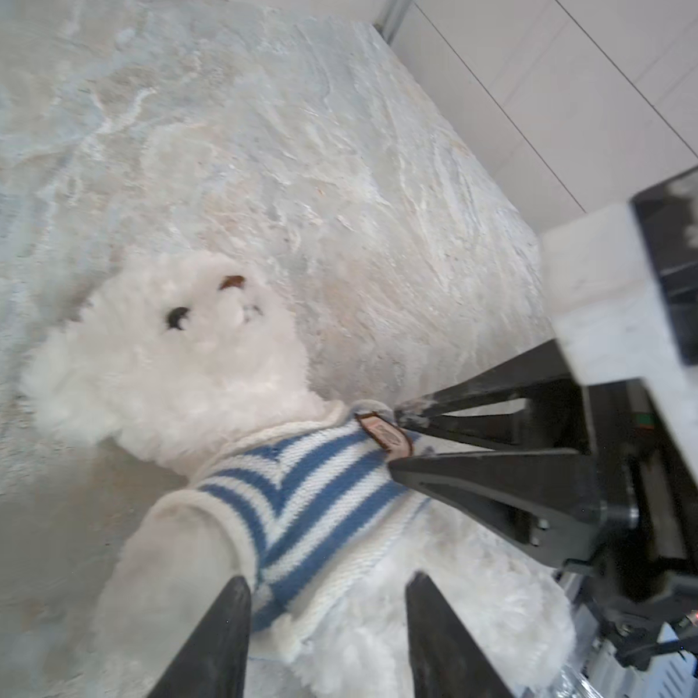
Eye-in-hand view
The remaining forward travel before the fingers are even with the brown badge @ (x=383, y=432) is 11.2 cm.
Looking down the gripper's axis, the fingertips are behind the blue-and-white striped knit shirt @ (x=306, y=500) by 7.2 cm.
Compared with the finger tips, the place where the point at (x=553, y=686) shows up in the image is lower.
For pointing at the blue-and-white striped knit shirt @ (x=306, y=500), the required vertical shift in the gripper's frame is down.
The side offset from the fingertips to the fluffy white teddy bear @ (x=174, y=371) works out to 7.0 cm left.
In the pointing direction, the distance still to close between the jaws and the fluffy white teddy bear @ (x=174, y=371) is 10.3 cm.
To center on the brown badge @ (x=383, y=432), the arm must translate right.
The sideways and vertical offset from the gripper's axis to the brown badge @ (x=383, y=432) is 3.2 cm right and 3.4 cm down.
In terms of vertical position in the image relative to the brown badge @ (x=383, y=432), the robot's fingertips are further down.
